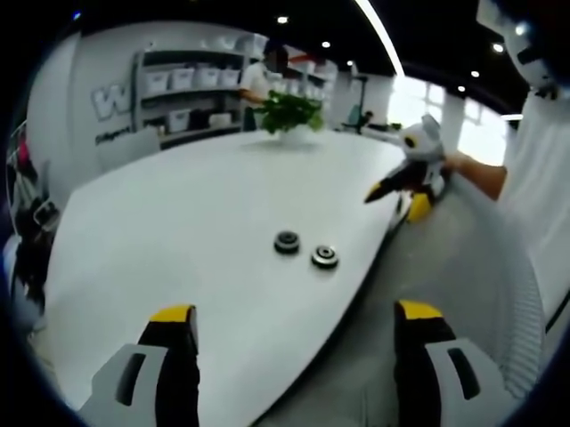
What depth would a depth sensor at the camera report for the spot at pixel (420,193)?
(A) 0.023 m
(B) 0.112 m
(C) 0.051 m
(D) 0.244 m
(D)
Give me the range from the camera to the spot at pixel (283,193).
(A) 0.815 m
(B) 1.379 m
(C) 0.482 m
(C)
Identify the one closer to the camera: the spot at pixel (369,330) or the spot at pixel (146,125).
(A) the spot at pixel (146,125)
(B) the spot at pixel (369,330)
(B)
